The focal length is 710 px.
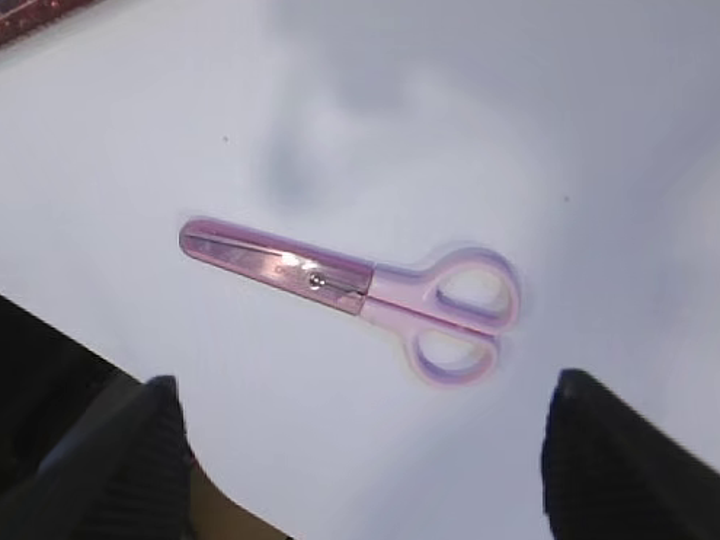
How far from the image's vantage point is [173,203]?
0.251 m

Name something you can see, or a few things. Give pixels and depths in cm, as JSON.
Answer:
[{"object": "pink scissors", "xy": [360, 287], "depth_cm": 25.3}]

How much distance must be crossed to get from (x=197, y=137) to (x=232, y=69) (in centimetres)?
2.6

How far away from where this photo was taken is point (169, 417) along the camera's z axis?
10.9 cm

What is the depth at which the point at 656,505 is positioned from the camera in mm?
81

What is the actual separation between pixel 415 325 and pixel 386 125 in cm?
7.2

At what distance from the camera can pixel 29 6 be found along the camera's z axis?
0.220 metres

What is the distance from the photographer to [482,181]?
0.242 m

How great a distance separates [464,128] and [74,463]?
0.582 feet

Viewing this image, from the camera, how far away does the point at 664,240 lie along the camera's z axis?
246 millimetres

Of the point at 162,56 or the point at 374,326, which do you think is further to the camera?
the point at 374,326

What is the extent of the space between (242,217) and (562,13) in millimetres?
126

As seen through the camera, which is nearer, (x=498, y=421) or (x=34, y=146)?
(x=34, y=146)

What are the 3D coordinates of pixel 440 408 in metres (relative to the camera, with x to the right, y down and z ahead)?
(0.031, 0.053, 0.275)

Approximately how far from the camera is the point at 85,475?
8.7 cm

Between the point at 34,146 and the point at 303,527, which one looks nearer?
the point at 34,146

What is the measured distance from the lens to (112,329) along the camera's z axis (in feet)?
0.887

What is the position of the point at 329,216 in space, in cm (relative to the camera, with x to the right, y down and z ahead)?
(-1.1, -1.9, 25.0)
